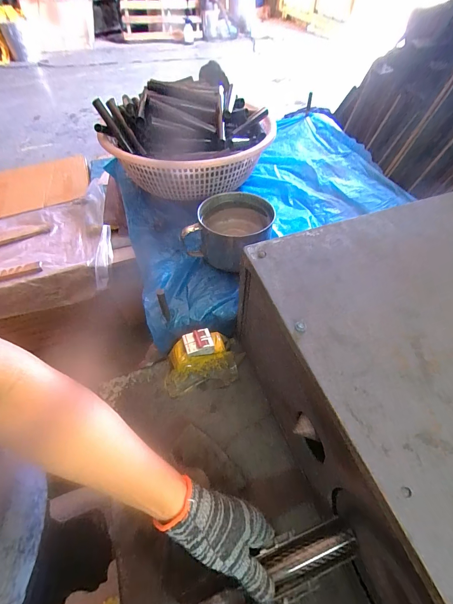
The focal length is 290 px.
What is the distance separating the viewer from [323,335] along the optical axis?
300mm

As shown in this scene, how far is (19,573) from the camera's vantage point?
0.292 meters

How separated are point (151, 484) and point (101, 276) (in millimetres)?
952

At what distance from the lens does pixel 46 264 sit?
111.5 centimetres

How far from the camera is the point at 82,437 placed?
27.5 centimetres

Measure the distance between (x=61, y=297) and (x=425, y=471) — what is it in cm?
121.6

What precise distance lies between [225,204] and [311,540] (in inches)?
20.87

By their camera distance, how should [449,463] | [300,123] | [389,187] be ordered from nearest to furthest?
1. [449,463]
2. [389,187]
3. [300,123]

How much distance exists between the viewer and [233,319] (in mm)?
523

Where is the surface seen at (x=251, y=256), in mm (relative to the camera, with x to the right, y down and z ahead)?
(32, -57, 365)

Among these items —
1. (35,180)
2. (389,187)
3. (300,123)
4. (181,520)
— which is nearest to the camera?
(181,520)

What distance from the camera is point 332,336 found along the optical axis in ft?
0.986

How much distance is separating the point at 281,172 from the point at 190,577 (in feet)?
2.673

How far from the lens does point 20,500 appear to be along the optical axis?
30.4cm

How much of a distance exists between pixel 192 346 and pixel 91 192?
1.161m

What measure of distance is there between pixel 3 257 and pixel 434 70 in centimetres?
163.5

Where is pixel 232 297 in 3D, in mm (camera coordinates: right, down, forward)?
(11, -9, 517)

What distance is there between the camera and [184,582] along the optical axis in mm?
358

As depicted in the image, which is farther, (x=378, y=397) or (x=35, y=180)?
(x=35, y=180)

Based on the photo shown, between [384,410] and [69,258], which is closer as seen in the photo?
[384,410]

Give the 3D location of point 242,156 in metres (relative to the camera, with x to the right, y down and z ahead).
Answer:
(0.032, -0.295, 0.599)

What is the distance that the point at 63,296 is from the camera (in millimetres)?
1139

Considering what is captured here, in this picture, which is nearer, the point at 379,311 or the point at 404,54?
the point at 379,311
